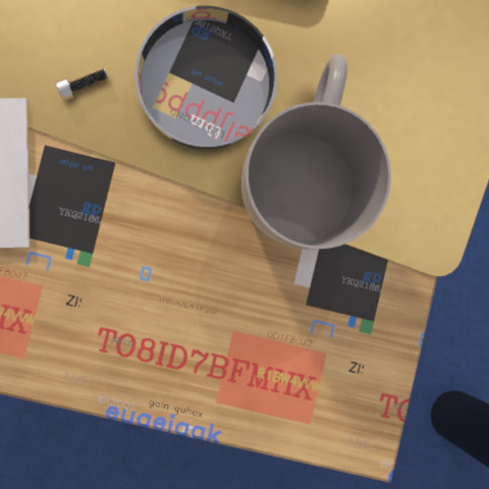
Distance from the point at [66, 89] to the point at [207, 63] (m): 0.087 m
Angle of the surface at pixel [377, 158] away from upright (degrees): 1 degree
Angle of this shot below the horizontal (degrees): 84 degrees
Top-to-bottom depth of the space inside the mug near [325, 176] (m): 0.061 m
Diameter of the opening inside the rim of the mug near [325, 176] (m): 0.074 m
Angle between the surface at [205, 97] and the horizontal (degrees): 0 degrees
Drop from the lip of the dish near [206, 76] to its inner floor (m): 0.015 m
